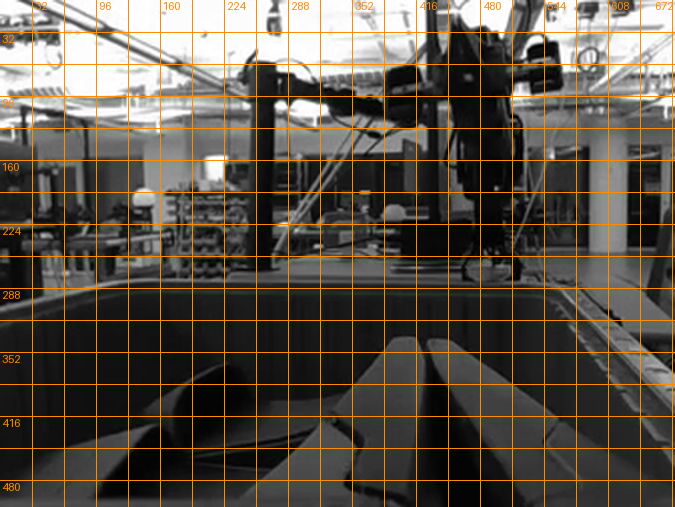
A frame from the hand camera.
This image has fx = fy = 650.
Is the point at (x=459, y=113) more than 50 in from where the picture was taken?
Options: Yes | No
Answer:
No
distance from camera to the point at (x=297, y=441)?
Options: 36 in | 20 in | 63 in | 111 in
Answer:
20 in
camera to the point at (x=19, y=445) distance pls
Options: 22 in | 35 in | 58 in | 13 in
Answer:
22 in
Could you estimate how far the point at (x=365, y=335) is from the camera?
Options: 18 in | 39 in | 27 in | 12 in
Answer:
27 in
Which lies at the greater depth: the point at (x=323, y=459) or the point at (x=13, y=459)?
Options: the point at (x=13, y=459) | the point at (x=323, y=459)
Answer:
the point at (x=13, y=459)
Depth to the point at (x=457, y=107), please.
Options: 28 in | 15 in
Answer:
28 in
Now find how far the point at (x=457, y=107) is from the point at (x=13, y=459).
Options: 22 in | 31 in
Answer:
22 in
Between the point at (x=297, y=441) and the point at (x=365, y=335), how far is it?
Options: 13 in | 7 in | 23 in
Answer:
7 in
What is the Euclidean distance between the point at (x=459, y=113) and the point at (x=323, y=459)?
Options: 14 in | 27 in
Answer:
27 in
